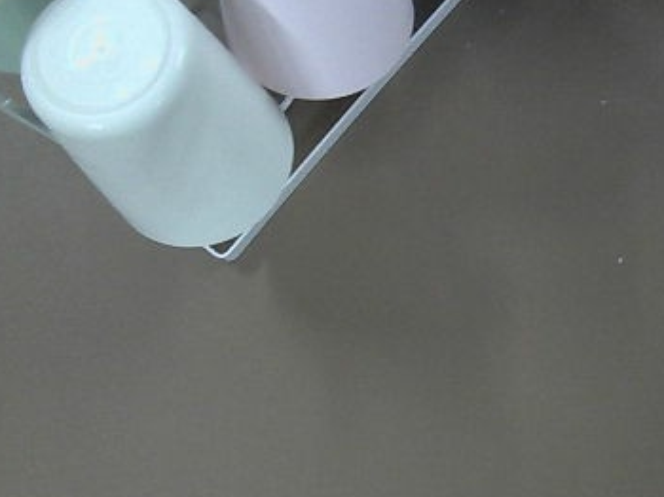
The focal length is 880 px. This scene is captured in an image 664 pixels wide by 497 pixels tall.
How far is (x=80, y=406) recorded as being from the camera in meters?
0.433

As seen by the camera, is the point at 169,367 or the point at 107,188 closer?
the point at 107,188

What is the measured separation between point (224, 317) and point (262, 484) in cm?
8.1

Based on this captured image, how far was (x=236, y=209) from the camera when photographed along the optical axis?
0.327 meters

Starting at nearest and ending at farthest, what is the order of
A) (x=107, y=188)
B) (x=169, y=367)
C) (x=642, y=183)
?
1. (x=107, y=188)
2. (x=642, y=183)
3. (x=169, y=367)

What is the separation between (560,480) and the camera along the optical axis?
1.283 feet

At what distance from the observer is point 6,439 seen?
437 mm

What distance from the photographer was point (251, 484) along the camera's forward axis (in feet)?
1.362

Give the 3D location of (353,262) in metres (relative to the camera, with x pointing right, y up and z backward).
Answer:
(0.010, -0.007, -0.418)

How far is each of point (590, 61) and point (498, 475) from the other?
0.198 m

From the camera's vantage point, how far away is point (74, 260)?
0.441m

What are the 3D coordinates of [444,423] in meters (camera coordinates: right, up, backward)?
(0.052, -0.081, -0.403)

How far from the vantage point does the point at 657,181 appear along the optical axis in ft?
1.306

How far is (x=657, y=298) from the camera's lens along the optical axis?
0.392 m

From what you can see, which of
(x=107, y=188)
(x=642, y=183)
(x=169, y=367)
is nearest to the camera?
(x=107, y=188)

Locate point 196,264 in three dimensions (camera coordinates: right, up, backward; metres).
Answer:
(-0.064, -0.008, -0.431)

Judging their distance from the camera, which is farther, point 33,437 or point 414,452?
point 33,437

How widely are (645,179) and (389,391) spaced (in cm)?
15.5

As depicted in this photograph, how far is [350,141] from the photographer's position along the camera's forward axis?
16.74 inches

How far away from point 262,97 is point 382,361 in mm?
146

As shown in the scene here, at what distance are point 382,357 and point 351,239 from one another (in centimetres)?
5.7

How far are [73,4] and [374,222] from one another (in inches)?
7.06

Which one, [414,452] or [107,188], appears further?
[414,452]
